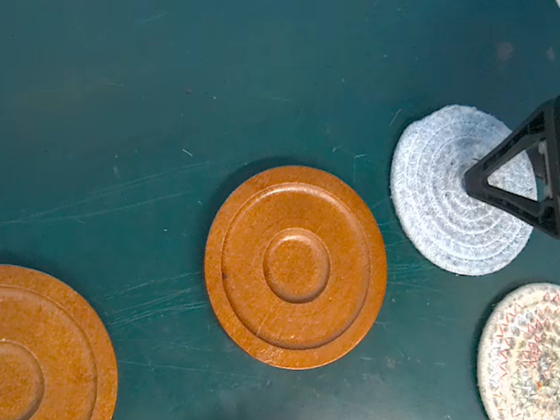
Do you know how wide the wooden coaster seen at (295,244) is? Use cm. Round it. 11 cm
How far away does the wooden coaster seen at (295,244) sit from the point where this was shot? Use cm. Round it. 28 cm
